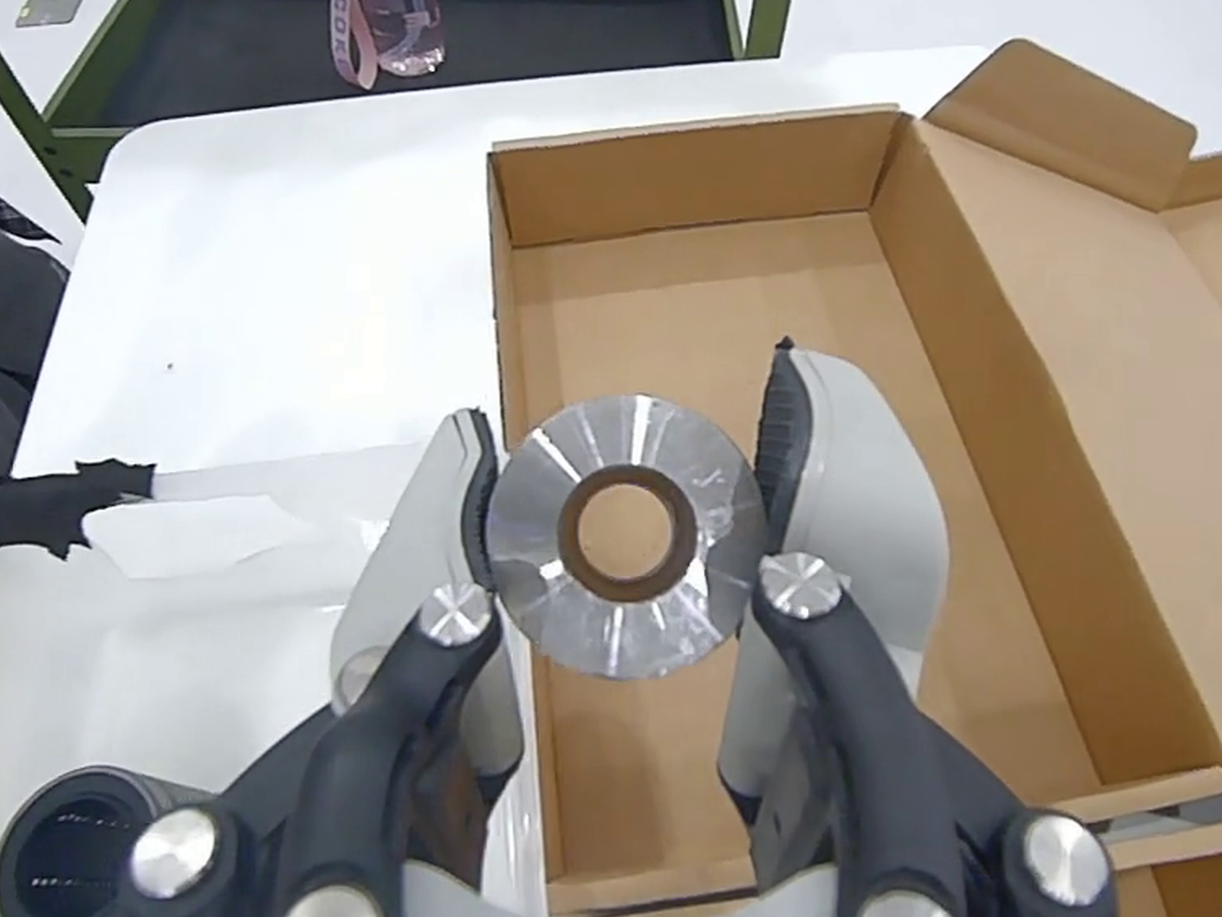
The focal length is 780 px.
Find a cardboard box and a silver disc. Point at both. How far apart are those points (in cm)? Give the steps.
Cardboard box: at (1219, 544), depth ~ 28.3 cm
Silver disc: at (656, 622), depth ~ 10.9 cm
Difference across the image ~ 21.4 cm
Depth difference = 28.3 - 10.9 = 17.4 cm
Straight-line distance = sqrt(difference across the image**2 + depth difference**2) = sqrt(21.4**2 + 17.4**2) = 27.6 cm
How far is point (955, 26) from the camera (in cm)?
161.6
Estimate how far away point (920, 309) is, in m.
0.39
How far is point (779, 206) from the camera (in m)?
0.43
